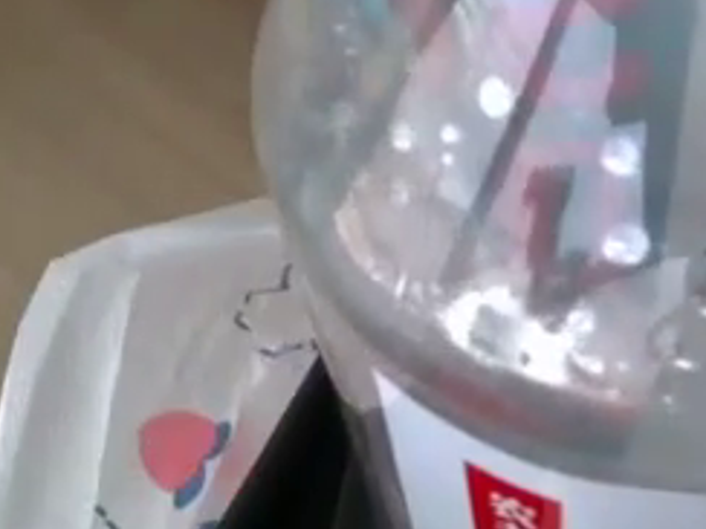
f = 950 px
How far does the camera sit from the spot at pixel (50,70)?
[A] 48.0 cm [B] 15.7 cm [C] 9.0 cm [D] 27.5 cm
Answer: A
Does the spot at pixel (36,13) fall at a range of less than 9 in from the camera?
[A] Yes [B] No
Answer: B
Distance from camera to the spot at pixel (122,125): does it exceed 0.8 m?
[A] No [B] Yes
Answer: A
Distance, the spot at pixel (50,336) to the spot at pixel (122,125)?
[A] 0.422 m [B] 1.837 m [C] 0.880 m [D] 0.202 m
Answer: D
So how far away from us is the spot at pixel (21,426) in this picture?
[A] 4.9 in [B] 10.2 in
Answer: B
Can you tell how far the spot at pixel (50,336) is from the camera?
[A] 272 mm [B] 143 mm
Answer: A
